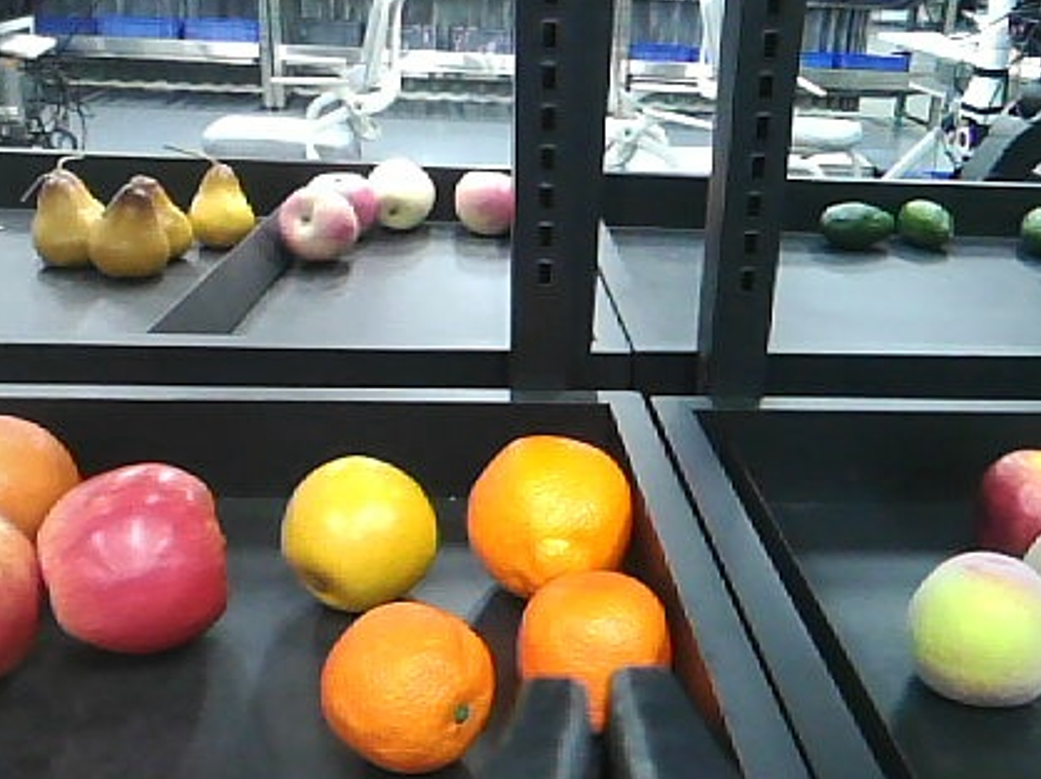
The breadth of the yellow fruit located at (x=357, y=518) is about 80 mm.
The yellow fruit located at (x=357, y=518) is at a depth of 639 mm.
